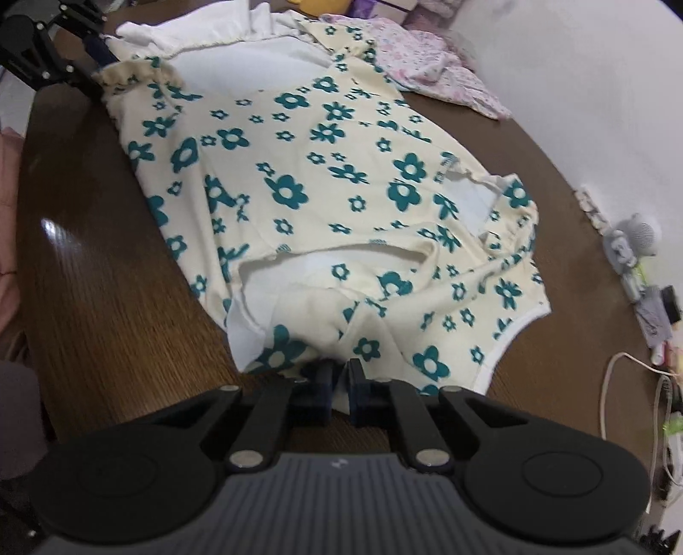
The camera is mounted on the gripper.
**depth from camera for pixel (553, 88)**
44.3 centimeters

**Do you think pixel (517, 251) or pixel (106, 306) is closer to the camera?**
pixel (106, 306)

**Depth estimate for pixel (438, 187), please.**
26.7 centimeters

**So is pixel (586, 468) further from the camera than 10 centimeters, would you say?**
no

